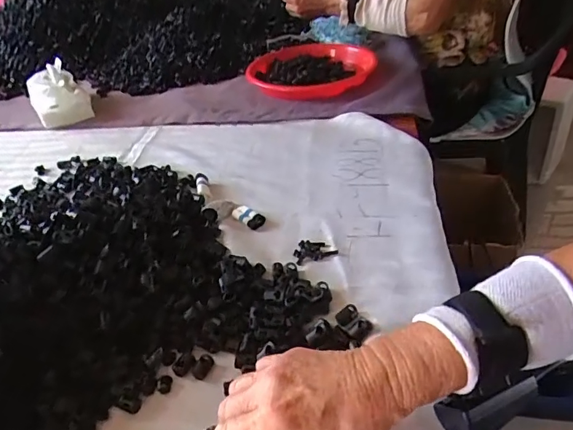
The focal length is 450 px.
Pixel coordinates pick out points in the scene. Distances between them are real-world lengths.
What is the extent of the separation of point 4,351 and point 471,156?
829 mm

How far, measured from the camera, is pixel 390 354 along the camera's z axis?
0.930ft

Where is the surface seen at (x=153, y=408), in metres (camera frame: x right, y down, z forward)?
(-0.107, 0.156, 0.363)

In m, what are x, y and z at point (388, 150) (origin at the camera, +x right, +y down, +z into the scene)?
(0.135, -0.086, 0.594)

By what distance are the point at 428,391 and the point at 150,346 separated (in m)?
0.240

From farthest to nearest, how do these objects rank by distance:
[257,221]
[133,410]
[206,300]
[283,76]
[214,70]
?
[214,70] → [283,76] → [257,221] → [206,300] → [133,410]

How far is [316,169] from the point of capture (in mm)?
590

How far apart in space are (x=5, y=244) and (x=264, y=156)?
1.130 ft

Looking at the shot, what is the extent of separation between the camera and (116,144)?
27.97 inches

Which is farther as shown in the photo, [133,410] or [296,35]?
[296,35]

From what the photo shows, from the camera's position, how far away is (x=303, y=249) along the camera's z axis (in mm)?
480

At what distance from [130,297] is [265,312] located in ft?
0.403

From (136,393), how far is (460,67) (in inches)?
26.65

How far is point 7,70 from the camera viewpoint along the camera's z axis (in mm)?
986

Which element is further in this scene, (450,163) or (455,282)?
(450,163)

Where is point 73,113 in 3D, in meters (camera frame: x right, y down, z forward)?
(-0.378, -0.181, 0.800)

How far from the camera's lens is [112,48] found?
38.95 inches

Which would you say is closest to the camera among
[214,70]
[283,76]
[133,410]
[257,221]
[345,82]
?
[133,410]

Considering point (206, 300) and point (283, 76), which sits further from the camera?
point (283, 76)

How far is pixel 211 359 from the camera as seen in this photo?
1.273ft

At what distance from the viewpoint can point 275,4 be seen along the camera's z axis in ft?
2.924

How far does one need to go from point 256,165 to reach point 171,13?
53.8 cm

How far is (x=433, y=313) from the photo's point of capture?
302 mm
